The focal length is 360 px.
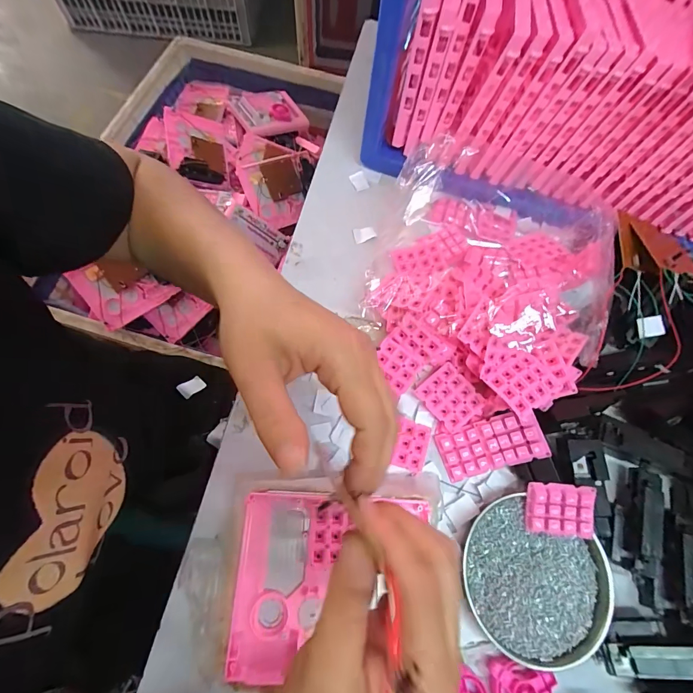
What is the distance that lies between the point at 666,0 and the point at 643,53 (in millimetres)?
137

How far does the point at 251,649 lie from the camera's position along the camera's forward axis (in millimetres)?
283

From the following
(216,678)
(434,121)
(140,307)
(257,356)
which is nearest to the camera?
(257,356)

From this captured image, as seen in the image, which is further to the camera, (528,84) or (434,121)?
(434,121)

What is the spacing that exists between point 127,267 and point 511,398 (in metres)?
0.67

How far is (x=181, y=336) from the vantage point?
0.68 meters

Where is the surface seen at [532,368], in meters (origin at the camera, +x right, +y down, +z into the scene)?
(0.184, 0.022, 0.354)

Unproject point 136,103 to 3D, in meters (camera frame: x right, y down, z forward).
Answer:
(-0.525, -0.609, 0.897)

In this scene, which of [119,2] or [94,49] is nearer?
[119,2]

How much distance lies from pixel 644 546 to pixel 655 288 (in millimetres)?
271

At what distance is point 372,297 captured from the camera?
1.281 ft

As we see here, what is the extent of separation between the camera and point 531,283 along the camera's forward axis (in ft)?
1.27

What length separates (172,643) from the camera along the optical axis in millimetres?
308

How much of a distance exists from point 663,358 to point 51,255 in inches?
22.94

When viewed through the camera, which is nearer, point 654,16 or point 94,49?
point 654,16

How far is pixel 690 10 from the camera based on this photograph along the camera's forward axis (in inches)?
14.92

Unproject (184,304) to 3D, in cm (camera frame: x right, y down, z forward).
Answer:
(-30.8, -8.0, 67.9)

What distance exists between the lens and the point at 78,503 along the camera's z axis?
0.742ft

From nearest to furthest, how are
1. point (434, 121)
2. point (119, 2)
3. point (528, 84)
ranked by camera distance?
point (528, 84) → point (434, 121) → point (119, 2)

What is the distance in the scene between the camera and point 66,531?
21.7 cm

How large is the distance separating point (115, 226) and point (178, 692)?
39.3 centimetres

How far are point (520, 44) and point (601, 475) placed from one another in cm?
41.9

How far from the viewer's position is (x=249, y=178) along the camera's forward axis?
736mm
